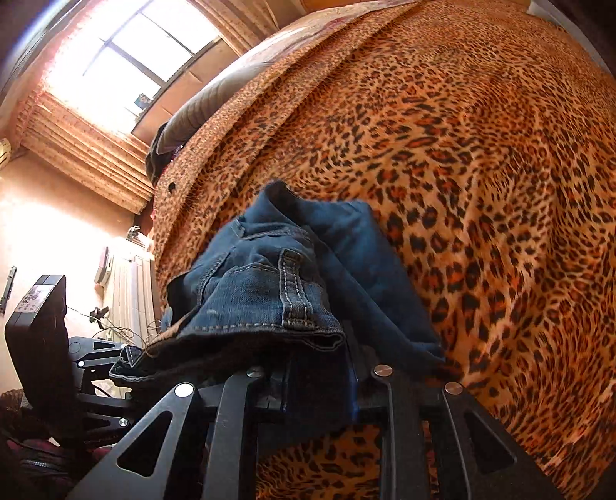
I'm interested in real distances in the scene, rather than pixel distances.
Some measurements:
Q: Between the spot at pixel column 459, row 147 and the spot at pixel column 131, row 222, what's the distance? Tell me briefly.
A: About 339.2 cm.
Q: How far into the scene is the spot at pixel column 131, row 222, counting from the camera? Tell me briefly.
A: 240.6 cm or so.
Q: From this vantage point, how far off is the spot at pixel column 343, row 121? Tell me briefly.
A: It's roughly 28.1 cm from the lens.
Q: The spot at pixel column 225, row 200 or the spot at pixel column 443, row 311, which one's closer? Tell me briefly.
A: The spot at pixel column 443, row 311 is closer.
